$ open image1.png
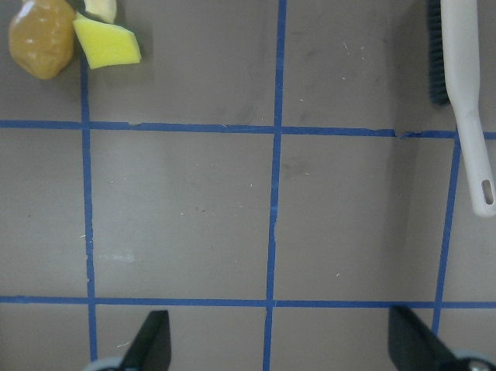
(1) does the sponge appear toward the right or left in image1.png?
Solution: left
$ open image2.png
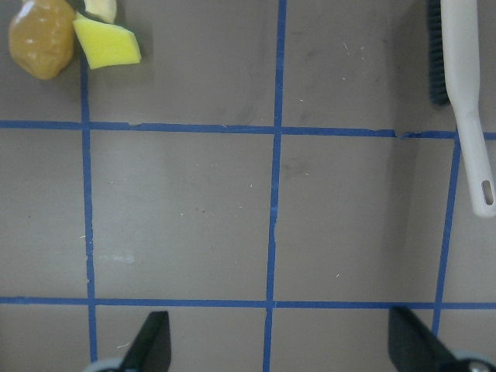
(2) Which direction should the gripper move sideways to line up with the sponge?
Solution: left
